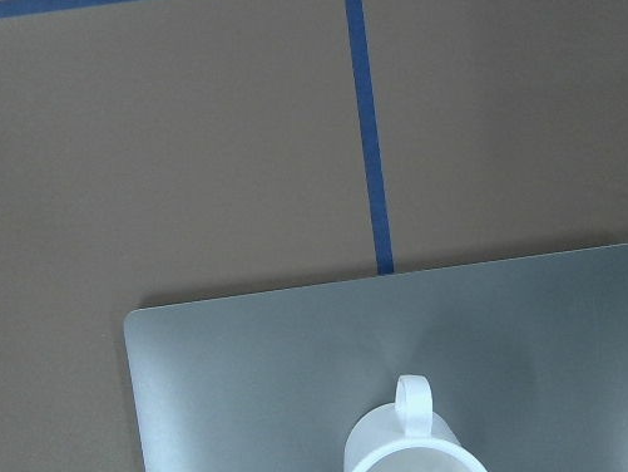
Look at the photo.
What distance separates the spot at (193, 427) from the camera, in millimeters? 355
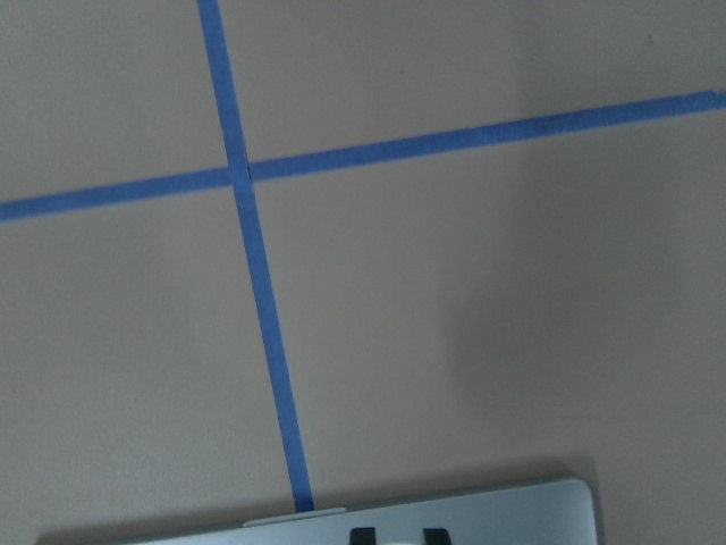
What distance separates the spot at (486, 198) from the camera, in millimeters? 240
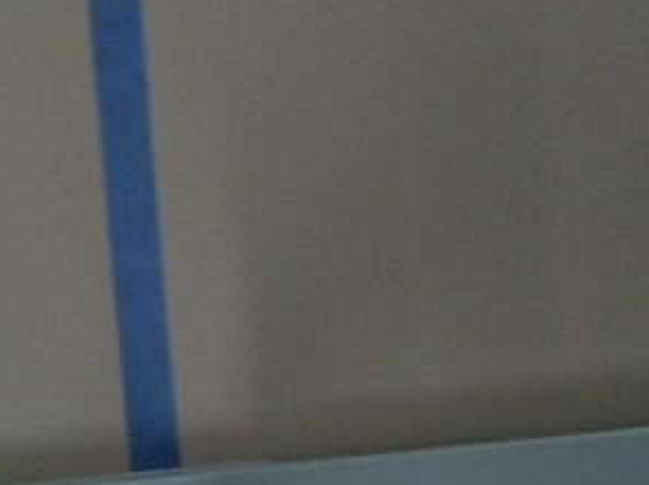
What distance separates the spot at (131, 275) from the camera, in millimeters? 212
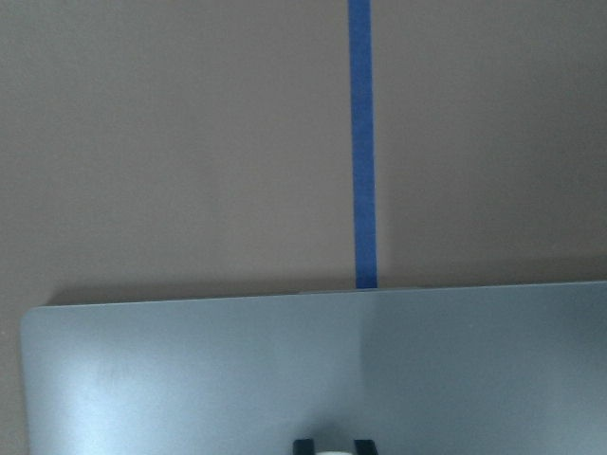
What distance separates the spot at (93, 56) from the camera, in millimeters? 193
